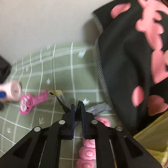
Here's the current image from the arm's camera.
Q: Can you see whether point <69, 116> or the dark sachet wrapper near <63, 101> is farther from the camera?
A: Farther: the dark sachet wrapper near <63, 101>
Q: Determine whether the bottle near <13, 90> is positioned at a distance of less than 0.1 m from the camera. Answer yes or no.
A: no
Q: Give the depth of point <72, 19> relative to the camera. [m]
A: I'd say 0.138 m.
Q: Point <31, 100> or the pink sweet strip near <88, 154>: which one is nearer the camera?
A: Pretty sure it's the pink sweet strip near <88, 154>.
Q: nearer the camera? point <73, 61> or the grey wrapper near <98, 108>
A: The grey wrapper near <98, 108> is closer.
Q: Point <23, 81> vs point <76, 75>: is the first one nearer the camera? Answer yes or no.
A: no
Q: What's the range from the camera to point <35, 113>, in m?
A: Roughly 0.144 m.
Q: Measure the straight-line distance from the pink sweet strip near <88, 154> to the grey wrapper near <98, 108>. [m]
A: It's about 0.084 m.
